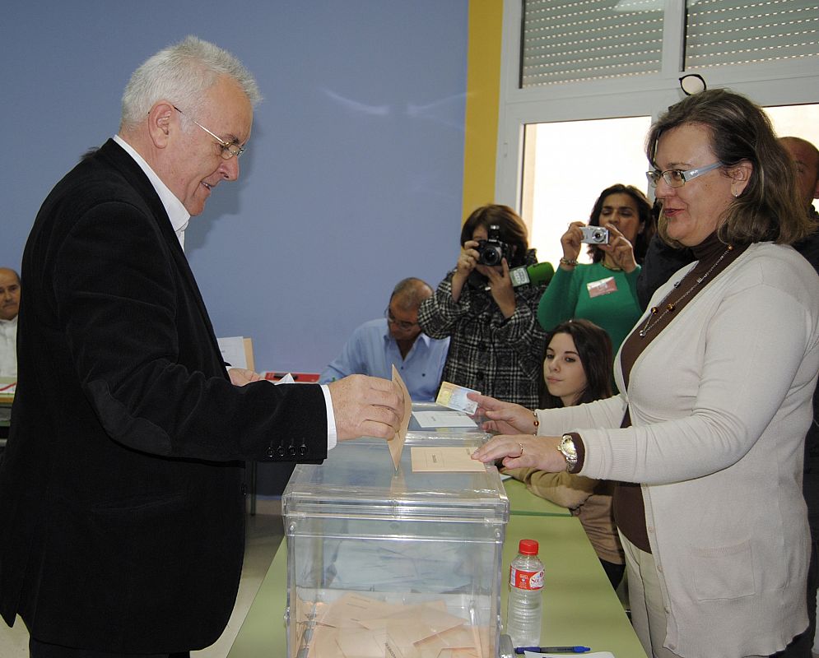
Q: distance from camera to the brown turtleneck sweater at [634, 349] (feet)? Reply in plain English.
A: 6.9 feet, roughly.
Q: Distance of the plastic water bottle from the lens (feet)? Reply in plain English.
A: Close to 6.3 feet.
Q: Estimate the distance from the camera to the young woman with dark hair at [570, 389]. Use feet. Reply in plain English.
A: About 10.0 feet.
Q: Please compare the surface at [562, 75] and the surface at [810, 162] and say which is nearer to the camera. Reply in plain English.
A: Looks like the surface at [810, 162].
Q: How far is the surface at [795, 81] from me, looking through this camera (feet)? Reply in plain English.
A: Estimated at 12.2 feet.
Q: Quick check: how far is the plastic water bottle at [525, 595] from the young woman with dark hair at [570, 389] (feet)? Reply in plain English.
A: I'd say 3.9 feet.
